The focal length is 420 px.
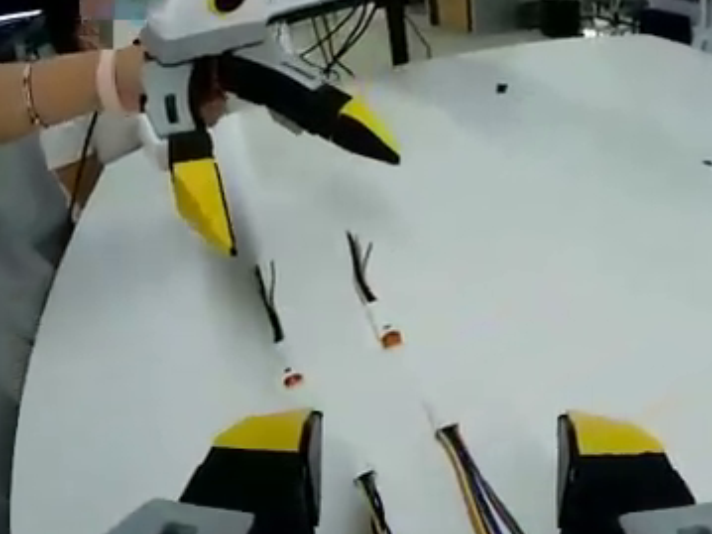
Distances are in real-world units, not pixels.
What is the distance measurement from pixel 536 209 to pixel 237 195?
25.4 cm

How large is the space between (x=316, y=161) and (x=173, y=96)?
0.19m

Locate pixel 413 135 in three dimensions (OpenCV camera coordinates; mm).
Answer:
(55, -129, 399)

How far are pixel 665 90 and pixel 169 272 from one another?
62.2cm

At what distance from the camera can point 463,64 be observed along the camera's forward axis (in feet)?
1.98

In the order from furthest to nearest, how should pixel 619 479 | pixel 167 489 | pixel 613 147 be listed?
pixel 613 147 → pixel 167 489 → pixel 619 479

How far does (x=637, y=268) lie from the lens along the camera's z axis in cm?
20.5

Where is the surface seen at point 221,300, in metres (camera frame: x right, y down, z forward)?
(-0.087, 0.022, 0.259)

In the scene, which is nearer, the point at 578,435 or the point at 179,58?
the point at 578,435

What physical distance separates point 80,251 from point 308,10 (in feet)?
1.46

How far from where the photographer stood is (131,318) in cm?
26.2

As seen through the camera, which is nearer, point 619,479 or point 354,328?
point 619,479

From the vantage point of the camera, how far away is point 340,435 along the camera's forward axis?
173mm

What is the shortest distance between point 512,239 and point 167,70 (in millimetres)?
238

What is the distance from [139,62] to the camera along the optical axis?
0.22 m

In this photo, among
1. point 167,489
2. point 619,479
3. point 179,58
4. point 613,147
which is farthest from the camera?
point 613,147

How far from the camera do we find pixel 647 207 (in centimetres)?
24.4

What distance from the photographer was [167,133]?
8.62 inches

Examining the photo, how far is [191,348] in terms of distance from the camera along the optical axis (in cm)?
23.1

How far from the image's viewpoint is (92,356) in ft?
0.79

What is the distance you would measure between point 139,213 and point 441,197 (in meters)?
0.30

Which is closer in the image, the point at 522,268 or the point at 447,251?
the point at 522,268

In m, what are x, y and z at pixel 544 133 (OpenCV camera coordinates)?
(0.178, -0.128, 0.359)
